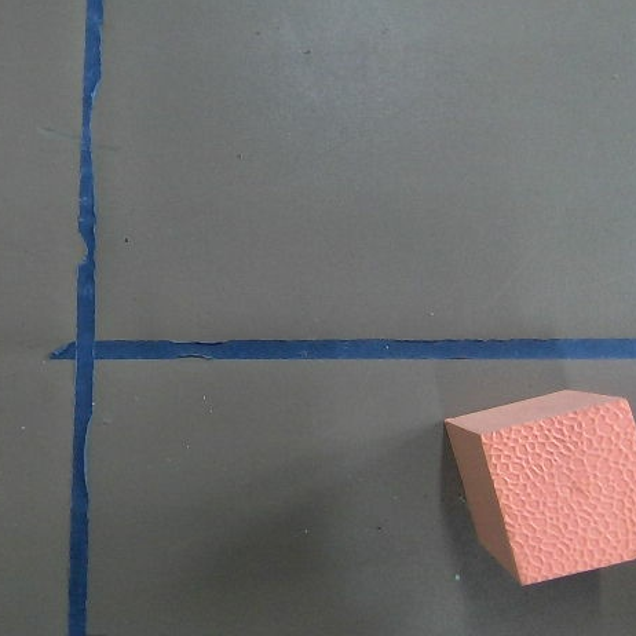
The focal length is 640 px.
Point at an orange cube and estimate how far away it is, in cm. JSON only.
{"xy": [563, 501], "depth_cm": 24.8}
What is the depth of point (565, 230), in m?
0.315
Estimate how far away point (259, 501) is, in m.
0.318
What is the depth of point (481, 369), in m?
0.313
